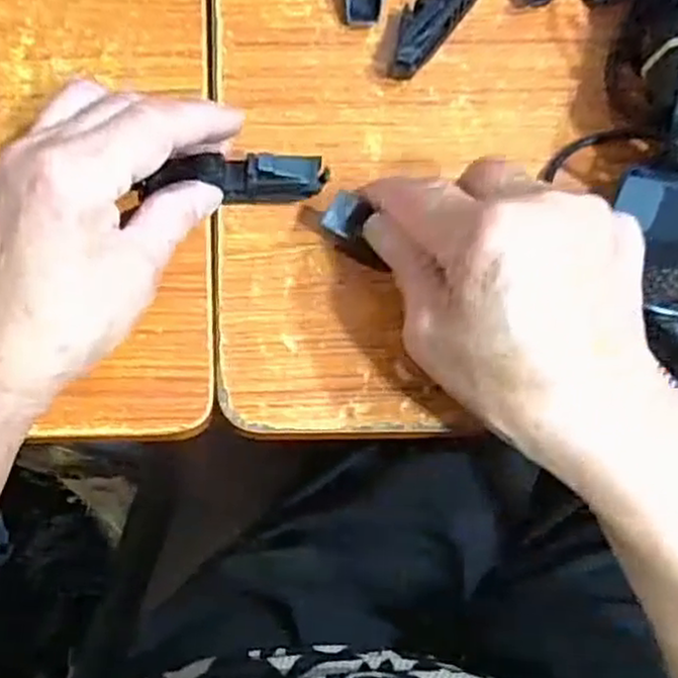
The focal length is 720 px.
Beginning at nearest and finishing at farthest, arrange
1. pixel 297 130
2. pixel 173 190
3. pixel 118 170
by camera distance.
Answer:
pixel 118 170, pixel 173 190, pixel 297 130

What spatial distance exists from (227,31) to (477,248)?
6.90 inches

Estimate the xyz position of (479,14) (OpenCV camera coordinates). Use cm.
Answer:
(6.1, -14.6, 37.9)

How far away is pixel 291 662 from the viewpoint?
0.348 metres

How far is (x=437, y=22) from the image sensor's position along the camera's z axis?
357 millimetres

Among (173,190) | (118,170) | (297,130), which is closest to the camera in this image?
(118,170)

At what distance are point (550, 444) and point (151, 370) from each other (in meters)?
0.168

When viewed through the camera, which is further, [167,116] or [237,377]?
[237,377]

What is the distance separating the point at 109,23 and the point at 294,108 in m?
0.096

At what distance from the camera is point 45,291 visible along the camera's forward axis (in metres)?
0.258

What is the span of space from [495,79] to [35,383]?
9.96 inches

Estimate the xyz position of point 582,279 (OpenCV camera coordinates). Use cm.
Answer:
(8.3, -1.8, 27.7)

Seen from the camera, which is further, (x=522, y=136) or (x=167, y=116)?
(x=522, y=136)

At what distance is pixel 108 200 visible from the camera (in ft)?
0.879

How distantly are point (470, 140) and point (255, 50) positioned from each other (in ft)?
0.353

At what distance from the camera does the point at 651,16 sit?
14.40 inches

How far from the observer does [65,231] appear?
25.8 centimetres

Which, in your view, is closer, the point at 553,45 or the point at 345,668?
the point at 345,668

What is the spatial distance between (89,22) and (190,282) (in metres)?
0.133

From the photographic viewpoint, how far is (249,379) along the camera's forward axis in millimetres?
318

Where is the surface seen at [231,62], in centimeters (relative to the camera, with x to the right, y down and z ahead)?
(-5.2, -12.4, 35.3)

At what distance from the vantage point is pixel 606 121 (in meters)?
0.373

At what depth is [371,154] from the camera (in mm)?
353
